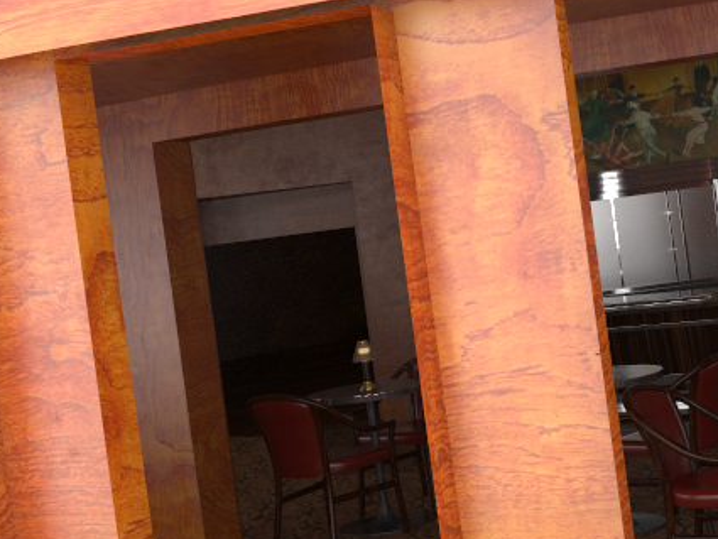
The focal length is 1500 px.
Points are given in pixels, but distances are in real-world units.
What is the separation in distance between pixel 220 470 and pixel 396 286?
8.13 m

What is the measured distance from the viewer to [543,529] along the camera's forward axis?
140 inches

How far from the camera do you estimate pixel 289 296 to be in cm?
2820

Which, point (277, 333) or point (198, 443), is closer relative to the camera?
point (198, 443)

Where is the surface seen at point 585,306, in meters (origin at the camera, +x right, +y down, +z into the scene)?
(0.53, 0.09, 3.50)

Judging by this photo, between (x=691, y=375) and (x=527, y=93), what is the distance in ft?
10.3

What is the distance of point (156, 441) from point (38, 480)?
2.87m

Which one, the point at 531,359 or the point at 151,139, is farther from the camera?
the point at 151,139

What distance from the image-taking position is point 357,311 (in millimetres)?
28723

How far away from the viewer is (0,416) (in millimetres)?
4102

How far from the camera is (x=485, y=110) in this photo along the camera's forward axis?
3543mm

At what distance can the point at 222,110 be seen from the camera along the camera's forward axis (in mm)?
6589

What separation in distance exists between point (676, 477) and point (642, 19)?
1.79 metres

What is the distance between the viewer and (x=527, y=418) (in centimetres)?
356

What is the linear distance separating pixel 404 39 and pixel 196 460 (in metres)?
3.63

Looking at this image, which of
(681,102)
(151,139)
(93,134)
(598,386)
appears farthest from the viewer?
(681,102)

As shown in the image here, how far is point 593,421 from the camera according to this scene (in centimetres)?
351

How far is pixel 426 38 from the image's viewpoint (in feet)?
11.7

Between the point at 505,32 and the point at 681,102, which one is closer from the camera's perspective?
the point at 505,32

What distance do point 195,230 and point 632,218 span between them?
29.5 feet

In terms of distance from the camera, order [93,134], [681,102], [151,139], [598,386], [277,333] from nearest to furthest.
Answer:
[598,386], [93,134], [151,139], [681,102], [277,333]

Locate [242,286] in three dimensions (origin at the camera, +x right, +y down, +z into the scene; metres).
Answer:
(-2.11, 0.30, 27.75)

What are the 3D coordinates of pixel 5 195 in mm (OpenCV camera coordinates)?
(-922, -197, 4039)
